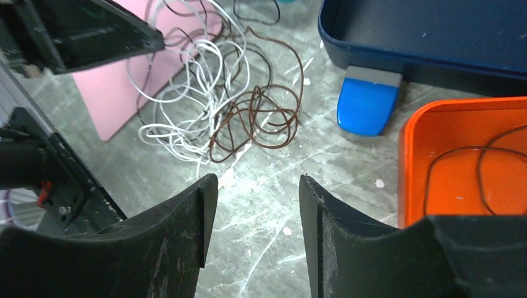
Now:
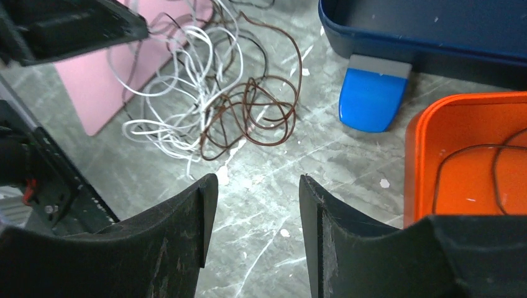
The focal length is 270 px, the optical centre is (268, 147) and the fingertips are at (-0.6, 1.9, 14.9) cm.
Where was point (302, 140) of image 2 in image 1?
[303, 144]
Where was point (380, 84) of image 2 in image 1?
[373, 92]
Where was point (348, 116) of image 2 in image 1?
[345, 121]
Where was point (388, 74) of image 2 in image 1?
[381, 83]
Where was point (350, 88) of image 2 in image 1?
[347, 96]
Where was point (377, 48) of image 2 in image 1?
[370, 60]
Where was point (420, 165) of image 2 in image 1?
[409, 165]
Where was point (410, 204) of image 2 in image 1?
[403, 202]
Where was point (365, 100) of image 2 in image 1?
[360, 107]
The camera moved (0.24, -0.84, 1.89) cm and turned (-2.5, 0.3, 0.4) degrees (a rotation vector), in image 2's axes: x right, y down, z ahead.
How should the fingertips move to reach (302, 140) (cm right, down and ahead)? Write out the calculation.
Same point in image 1: (303, 144)
Lens distortion: small
With the camera's turn undone = (303, 144) rotated by (2.5, -0.3, -0.4) degrees = (302, 132)
Shift in y = 132 − 140 = -8 px, too small to triangulate
Depth ≈ 23.3 cm
Right of the camera = (x − centre x) × depth ÷ focal length = (302 − 268) × 23.3 ÷ 270 = 2.9 cm
Down from the camera = (y − centre y) × depth ÷ focal length = (140 − 147) × 23.3 ÷ 270 = -0.6 cm
Offset = (right, down, depth) − fingertips = (2.9, -0.6, 23.3) − (-0.6, 1.9, 14.9) = (3.5, -2.5, 8.4) cm
Between the fingers? no
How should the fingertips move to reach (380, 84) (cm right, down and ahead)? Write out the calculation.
Same point in image 1: (373, 92)
Lens distortion: small
With the camera's turn undone = (373, 92) rotated by (2.5, -0.3, -0.4) degrees = (372, 79)
Shift in x = 372 − 380 = -8 px, too small to triangulate
Depth ≈ 19.0 cm
Right of the camera = (x − centre x) × depth ÷ focal length = (380 − 268) × 19.0 ÷ 270 = 7.9 cm
Down from the camera = (y − centre y) × depth ÷ focal length = (84 − 147) × 19.0 ÷ 270 = -4.4 cm
Offset = (right, down, depth) − fingertips = (7.9, -4.4, 19.0) − (-0.6, 1.9, 14.9) = (8.5, -6.3, 4.1) cm
Between the fingers? no
